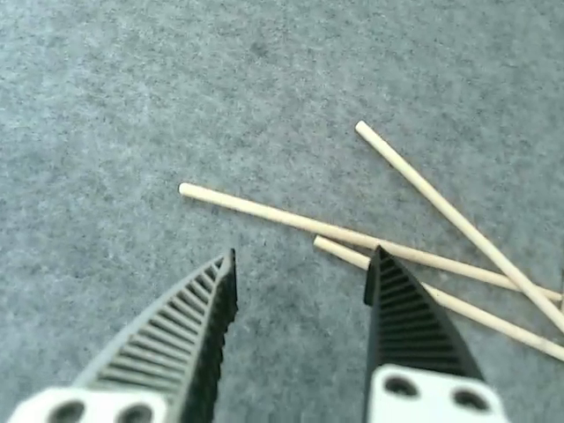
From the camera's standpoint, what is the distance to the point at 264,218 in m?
0.190

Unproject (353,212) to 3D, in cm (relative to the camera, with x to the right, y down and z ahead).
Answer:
(3.7, 0.0, 19.9)

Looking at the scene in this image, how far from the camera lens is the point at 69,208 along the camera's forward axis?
0.178 metres

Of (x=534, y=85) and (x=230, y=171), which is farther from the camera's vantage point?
(x=534, y=85)

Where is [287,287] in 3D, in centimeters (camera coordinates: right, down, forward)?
(0.3, 3.4, 17.9)

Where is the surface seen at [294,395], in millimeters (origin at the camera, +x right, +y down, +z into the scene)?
(6, 75, 163)

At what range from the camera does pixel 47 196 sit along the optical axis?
17.9 cm

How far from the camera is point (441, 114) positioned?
234mm

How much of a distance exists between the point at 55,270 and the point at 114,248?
24 millimetres

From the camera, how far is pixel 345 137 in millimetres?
216

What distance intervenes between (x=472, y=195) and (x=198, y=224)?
146 millimetres

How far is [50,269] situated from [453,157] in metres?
0.208

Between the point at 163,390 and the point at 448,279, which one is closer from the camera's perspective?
the point at 163,390

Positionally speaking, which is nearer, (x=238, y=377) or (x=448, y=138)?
(x=238, y=377)

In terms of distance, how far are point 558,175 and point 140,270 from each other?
23.4 cm

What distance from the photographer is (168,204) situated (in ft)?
0.608

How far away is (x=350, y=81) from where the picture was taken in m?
0.231

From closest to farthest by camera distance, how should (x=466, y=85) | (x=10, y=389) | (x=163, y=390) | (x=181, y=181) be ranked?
(x=163, y=390), (x=10, y=389), (x=181, y=181), (x=466, y=85)

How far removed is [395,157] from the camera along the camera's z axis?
0.695 feet

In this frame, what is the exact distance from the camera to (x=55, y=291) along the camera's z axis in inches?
6.47

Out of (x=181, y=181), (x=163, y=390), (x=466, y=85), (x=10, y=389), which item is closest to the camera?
(x=163, y=390)

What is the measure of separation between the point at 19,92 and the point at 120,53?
53 mm
